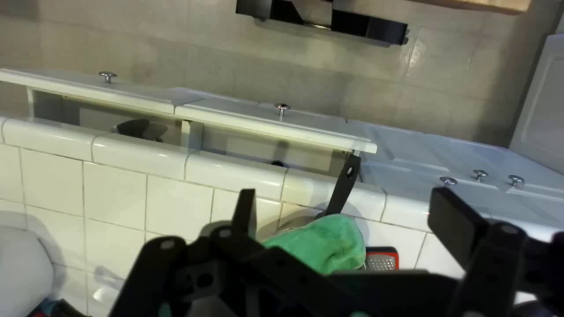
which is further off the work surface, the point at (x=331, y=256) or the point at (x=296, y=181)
The point at (x=331, y=256) is higher.
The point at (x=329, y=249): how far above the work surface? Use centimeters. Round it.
It's 5 cm up.
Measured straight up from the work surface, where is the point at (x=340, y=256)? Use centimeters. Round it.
It's 6 cm up.
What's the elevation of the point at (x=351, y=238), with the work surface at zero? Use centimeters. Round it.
Its height is 6 cm.
